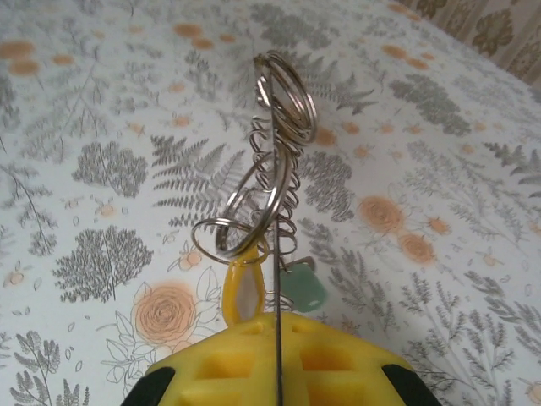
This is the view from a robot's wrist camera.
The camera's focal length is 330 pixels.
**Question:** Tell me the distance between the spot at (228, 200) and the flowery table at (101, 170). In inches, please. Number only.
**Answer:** 4.5

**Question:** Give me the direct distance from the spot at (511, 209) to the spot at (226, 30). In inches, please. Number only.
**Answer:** 16.5

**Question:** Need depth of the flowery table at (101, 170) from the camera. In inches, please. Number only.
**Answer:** 11.0

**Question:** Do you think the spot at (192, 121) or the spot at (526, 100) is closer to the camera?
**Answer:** spot at (192, 121)

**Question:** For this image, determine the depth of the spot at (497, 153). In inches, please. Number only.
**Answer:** 14.9

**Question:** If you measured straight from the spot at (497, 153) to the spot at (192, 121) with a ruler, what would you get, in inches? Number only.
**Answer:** 13.6

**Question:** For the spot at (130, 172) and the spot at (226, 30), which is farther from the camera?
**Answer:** spot at (226, 30)

